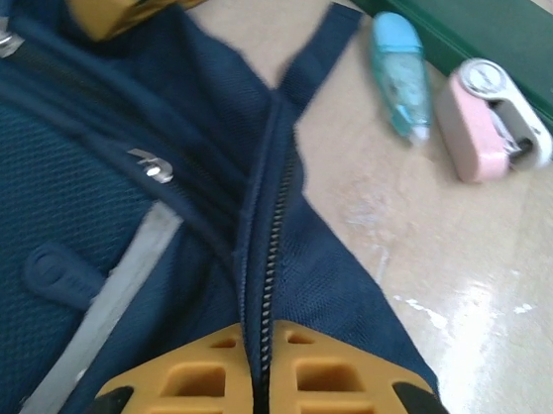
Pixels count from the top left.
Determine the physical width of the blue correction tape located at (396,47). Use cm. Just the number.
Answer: 2.8
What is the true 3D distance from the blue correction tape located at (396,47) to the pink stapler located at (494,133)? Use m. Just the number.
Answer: 0.075
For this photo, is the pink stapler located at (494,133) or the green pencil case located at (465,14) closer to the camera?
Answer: pink stapler
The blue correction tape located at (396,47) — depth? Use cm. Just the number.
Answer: 22.9
